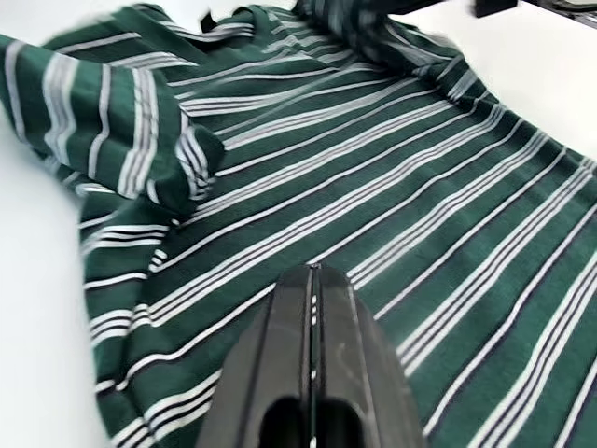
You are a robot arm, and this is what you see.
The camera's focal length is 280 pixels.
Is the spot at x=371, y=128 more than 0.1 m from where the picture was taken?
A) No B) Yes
B
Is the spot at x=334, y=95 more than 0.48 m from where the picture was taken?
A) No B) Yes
A
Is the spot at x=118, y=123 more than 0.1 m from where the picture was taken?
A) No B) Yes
B
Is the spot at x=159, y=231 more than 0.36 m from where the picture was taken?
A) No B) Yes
A
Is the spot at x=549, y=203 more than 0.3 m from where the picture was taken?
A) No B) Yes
A
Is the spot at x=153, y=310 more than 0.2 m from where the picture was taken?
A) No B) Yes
A
